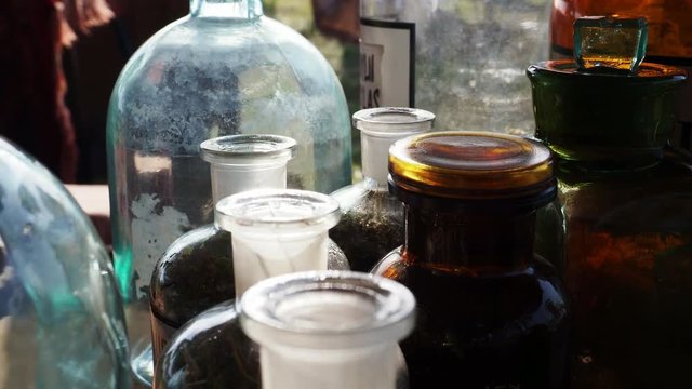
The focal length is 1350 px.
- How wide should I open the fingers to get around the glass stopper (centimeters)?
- 3.1 cm.
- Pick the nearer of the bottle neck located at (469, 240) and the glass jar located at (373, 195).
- The bottle neck.
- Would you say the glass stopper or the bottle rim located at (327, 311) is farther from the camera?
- The glass stopper.
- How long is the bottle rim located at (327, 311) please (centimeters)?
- 5.7 cm.
